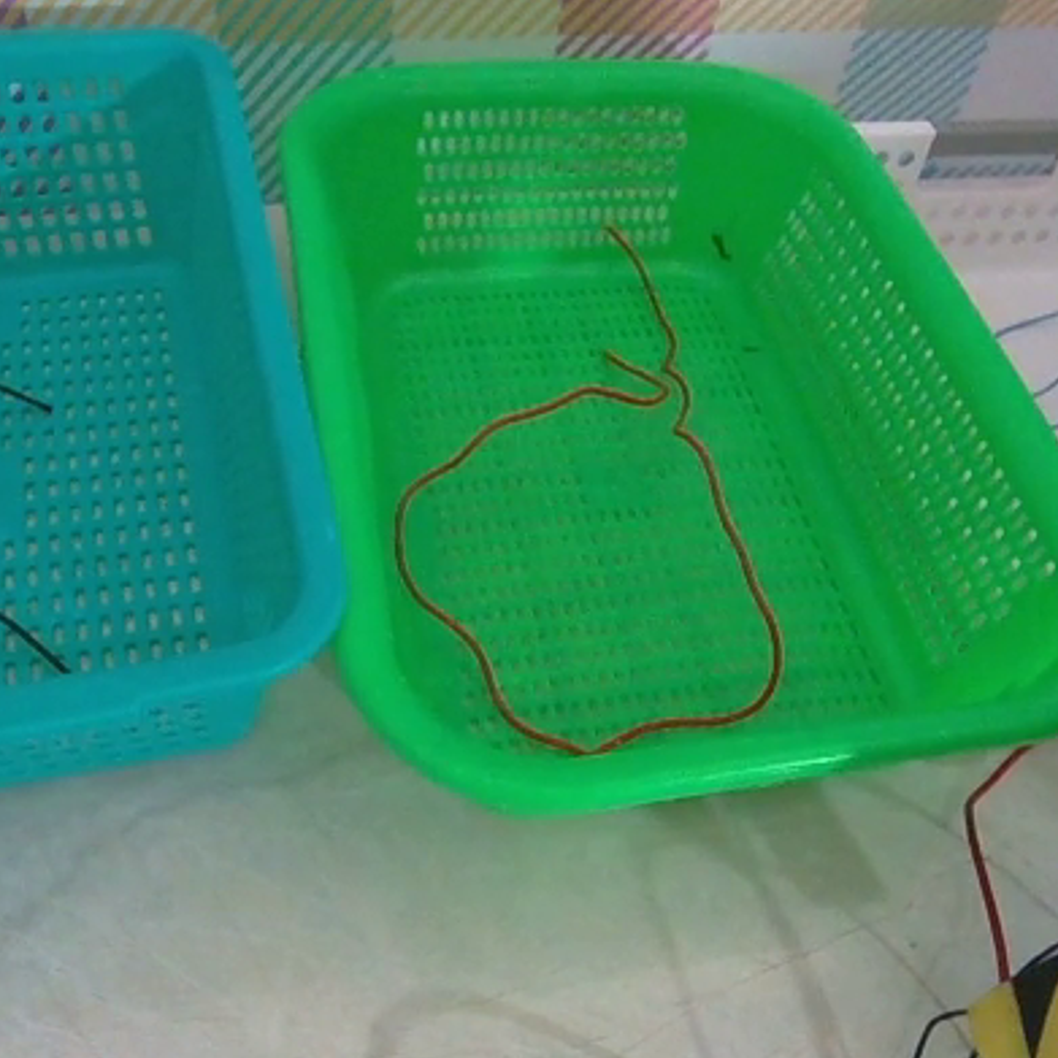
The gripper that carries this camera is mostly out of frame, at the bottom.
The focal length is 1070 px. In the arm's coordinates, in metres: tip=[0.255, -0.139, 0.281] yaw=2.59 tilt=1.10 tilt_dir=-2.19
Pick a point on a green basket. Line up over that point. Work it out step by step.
Green basket: pixel (951, 583)
Going straight down, the gripper lands: below the image
Error right in the image ≈ 0.204 m
Error up in the image ≈ 0.236 m
Image right, in the arm's axes = (cos(yaw), sin(yaw)) = (cos(2.59), sin(2.59)) = (-0.852, 0.524)
Image up, in the arm's axes = (-sin(yaw), cos(yaw)) = (-0.524, -0.852)
Move = error right × image right + error up × image up = 0.204 × (-0.852, 0.524) + 0.236 × (-0.524, -0.852) = (-0.297, -0.094) m
New position = tip + move = (0.255, -0.139) + (-0.297, -0.094) = (-0.042, -0.233) m
Distance to move = √((-0.297)² + (-0.094)²) = 0.312 m
Lined up before the move (within 0.02 m)? 0.312 ≥ 0.02, so no
